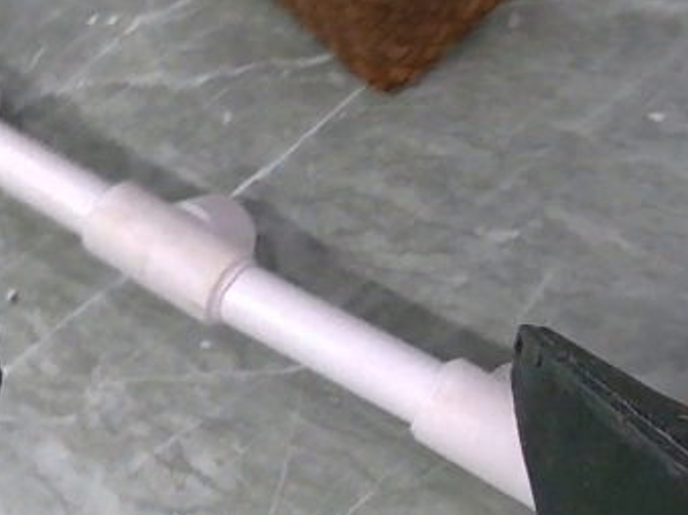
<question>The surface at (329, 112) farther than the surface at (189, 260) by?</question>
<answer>7.7 centimeters</answer>
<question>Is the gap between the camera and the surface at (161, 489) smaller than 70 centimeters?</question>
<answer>Yes</answer>
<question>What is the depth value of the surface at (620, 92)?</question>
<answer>39.2 centimeters</answer>
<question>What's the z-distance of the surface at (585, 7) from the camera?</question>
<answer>40.5 centimeters</answer>
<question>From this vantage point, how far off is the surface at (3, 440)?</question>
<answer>38.8 centimeters</answer>
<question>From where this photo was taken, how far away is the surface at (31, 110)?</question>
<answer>42.9 centimeters</answer>
